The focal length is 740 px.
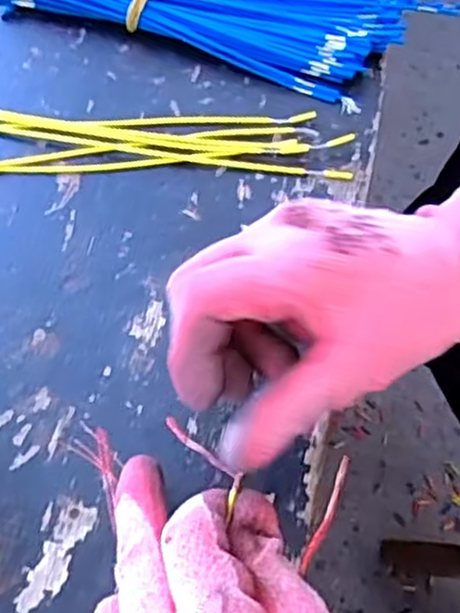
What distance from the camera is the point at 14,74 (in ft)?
1.435

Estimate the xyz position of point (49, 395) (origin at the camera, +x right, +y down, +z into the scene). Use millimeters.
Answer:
(-84, 41, 351)

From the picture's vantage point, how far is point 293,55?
1.389ft

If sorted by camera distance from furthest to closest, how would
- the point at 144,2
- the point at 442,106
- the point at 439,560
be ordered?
the point at 442,106
the point at 439,560
the point at 144,2

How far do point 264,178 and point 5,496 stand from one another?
0.665 feet

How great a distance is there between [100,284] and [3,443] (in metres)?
0.088

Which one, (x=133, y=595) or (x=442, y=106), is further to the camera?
(x=442, y=106)

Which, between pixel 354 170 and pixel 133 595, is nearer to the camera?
pixel 133 595

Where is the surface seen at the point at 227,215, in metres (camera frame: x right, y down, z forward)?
(-0.001, -0.049, 0.390)

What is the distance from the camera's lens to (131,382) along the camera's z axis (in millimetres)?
353

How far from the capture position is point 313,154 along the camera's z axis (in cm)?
40.3

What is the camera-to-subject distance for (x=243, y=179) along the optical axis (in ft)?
1.304

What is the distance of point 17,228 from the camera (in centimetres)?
39.4

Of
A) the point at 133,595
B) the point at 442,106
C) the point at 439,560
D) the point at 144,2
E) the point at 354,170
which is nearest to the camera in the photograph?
the point at 133,595

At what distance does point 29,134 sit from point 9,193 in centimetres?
3.8

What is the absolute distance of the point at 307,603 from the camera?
0.822ft

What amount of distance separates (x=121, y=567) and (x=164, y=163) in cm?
22.2

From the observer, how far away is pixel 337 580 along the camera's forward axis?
2.747 feet

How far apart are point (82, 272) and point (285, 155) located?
5.01 inches

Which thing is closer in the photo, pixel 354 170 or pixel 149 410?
pixel 149 410

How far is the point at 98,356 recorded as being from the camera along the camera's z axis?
35.9cm

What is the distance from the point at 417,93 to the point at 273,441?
96.6 centimetres

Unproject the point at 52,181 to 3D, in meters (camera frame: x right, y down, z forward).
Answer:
(-0.098, -0.069, 0.405)
